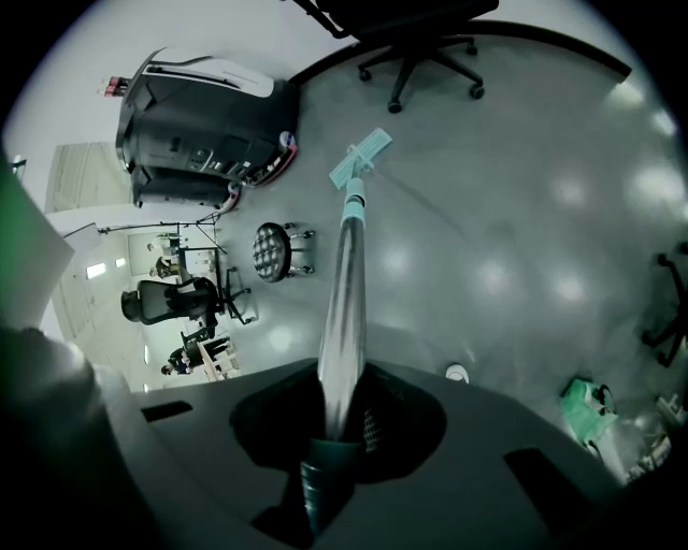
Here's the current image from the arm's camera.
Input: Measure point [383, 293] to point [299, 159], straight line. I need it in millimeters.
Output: I'd say 999 millimeters.
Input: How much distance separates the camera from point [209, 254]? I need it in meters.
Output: 1.997 meters from the camera.
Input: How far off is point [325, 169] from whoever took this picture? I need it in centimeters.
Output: I'd estimate 82.8 centimeters.
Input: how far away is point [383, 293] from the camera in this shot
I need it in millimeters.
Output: Its depth is about 762 millimeters.
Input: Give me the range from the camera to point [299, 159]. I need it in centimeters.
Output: Somewhere near 91.9 centimeters.
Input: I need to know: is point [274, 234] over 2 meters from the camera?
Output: no
